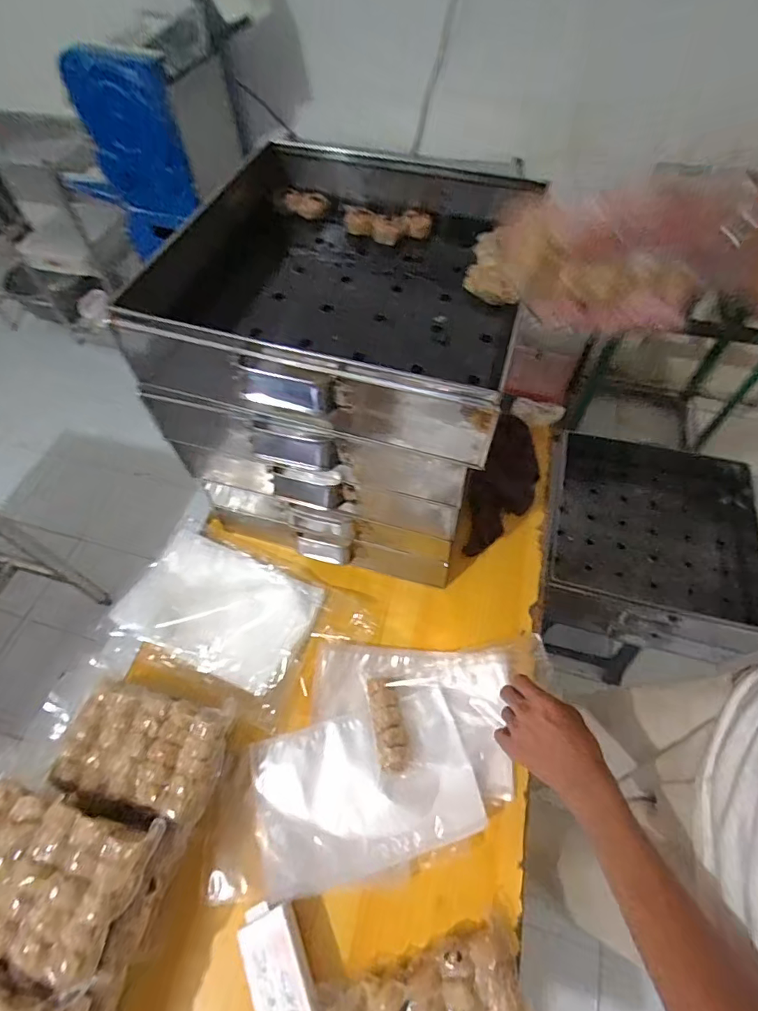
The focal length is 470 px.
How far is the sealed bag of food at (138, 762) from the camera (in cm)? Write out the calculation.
Edges: (62, 734), (218, 779)
True size ≈ 19.4 cm
Size in the image = √((218 − 62)² + (779 − 734)²) = 162 px
Depth = focal length × true size ÷ size in the image = 470 × 19.4 ÷ 162 = 56.3 cm
